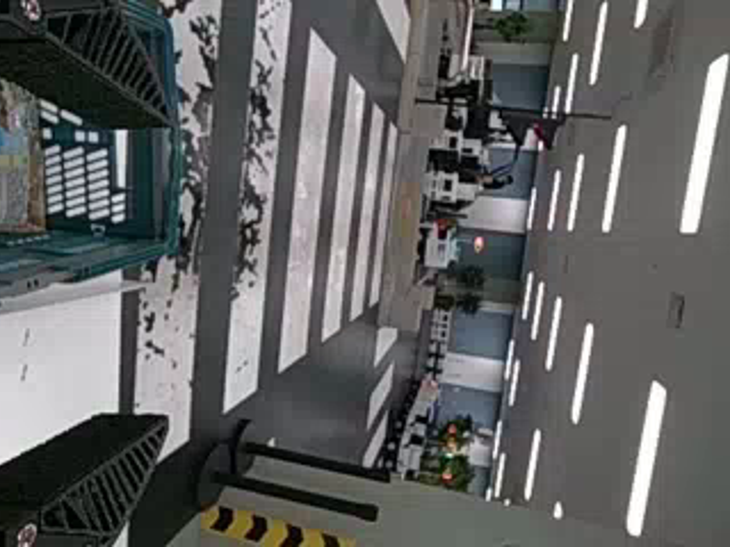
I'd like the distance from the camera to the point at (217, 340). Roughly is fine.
245cm
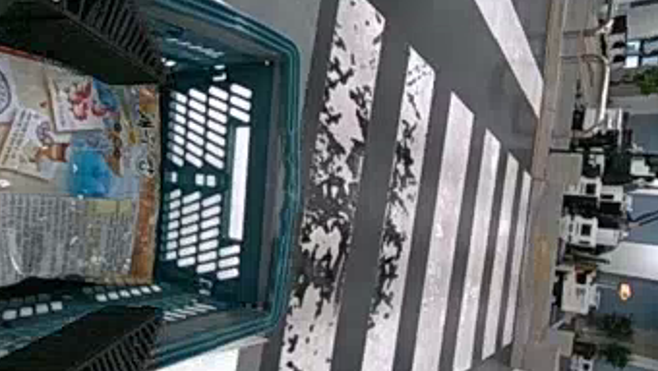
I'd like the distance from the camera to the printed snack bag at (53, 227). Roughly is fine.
27cm
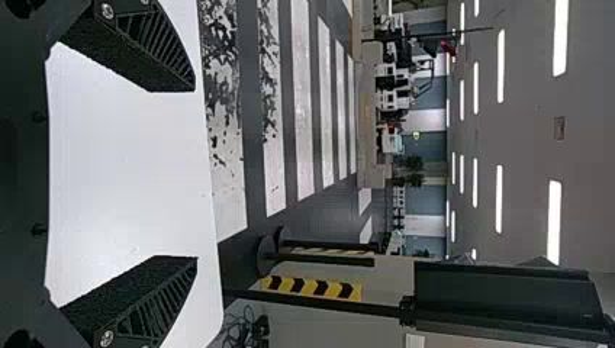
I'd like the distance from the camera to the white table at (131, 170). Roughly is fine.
49cm
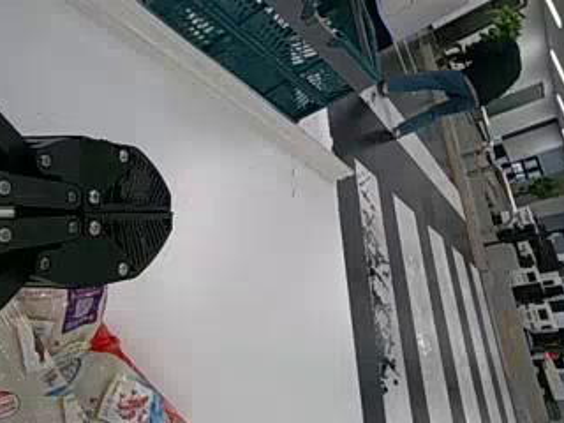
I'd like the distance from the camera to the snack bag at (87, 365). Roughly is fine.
24cm
